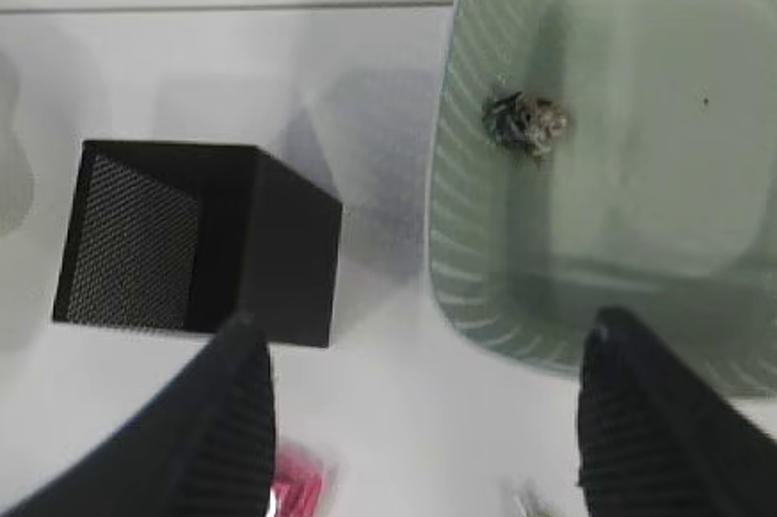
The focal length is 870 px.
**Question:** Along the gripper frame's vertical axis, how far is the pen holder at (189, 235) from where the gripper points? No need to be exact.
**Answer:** Down: 0.13 m

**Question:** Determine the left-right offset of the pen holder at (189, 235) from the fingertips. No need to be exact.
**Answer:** Left: 0.10 m

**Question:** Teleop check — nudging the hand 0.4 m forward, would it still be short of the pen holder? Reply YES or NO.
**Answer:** NO

